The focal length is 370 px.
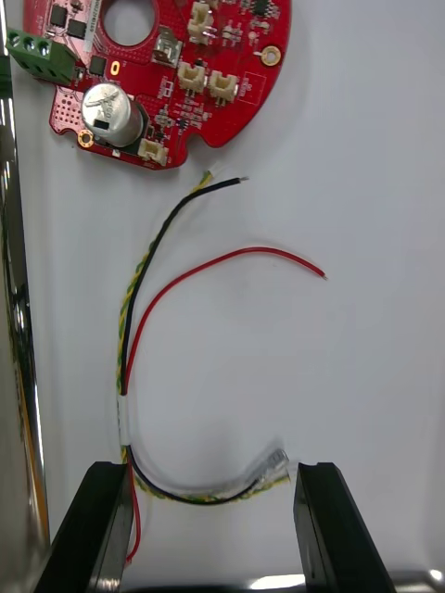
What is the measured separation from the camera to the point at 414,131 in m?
0.144

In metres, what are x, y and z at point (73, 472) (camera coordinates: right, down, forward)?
(-0.063, 0.079, 0.162)

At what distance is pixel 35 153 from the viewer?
0.134 metres

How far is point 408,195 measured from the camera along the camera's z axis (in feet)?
0.490

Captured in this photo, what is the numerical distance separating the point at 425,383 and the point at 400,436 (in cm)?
2.9

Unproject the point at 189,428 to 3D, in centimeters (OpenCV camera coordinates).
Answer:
(-1.1, 5.9, 16.2)

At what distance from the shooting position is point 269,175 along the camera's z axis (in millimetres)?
143

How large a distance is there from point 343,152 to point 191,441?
138mm

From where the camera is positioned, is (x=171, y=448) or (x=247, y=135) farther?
(x=171, y=448)

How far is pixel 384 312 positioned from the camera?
0.159m

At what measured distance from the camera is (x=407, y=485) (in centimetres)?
18.1

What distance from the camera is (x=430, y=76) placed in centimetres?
14.0

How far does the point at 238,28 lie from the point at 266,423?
15.4 cm

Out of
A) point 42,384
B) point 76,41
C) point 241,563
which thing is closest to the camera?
point 76,41

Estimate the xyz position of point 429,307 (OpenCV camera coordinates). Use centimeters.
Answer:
(9.5, 0.5, 16.1)

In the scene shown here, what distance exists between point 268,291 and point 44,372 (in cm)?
9.9

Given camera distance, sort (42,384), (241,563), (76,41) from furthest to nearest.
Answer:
1. (241,563)
2. (42,384)
3. (76,41)

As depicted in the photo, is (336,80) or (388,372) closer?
(336,80)

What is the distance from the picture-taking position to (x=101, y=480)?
3.82 inches

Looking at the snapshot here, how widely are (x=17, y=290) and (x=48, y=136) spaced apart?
0.195 feet

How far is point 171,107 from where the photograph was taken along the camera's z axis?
125mm

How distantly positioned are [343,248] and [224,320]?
57mm
